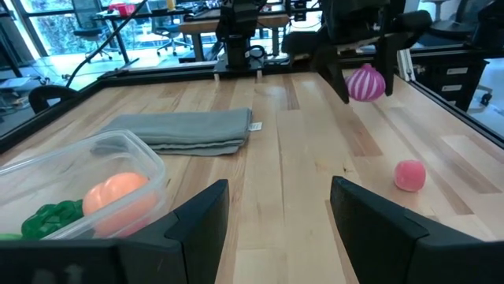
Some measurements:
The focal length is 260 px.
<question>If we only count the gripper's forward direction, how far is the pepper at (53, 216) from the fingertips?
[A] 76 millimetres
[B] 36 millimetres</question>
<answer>[A] 76 millimetres</answer>
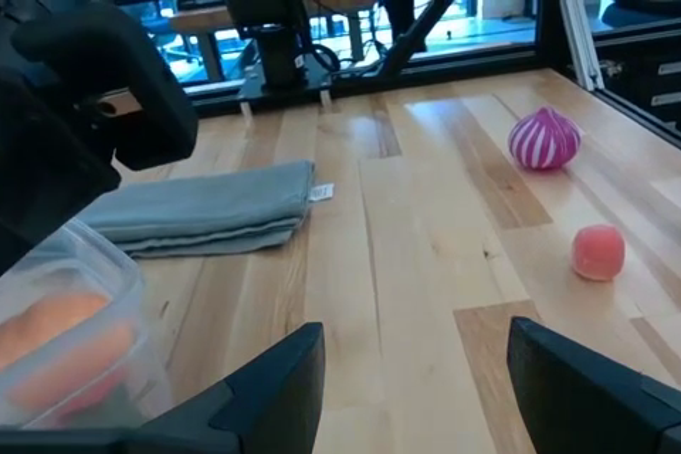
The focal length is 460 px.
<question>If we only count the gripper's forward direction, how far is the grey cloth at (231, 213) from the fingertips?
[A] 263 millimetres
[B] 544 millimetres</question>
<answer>[A] 263 millimetres</answer>
